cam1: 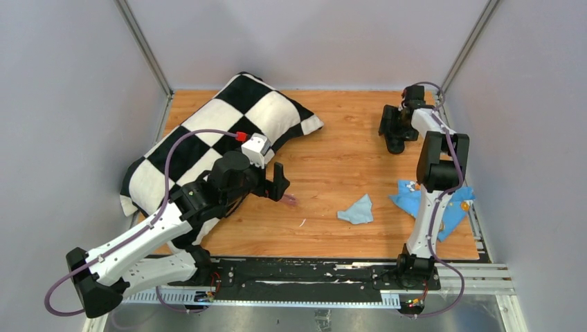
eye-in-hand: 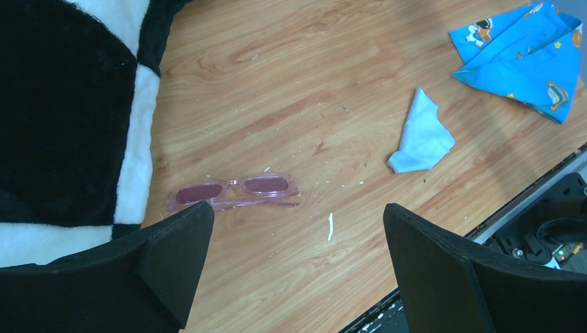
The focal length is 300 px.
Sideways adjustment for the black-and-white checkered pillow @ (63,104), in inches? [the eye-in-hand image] The horizontal offset in the image from the tool tip to the black-and-white checkered pillow @ (63,104) is 6.4 inches to the left.
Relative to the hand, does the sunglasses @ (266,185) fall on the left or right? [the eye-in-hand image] For alignment with the sunglasses @ (266,185), the direction of travel is left.
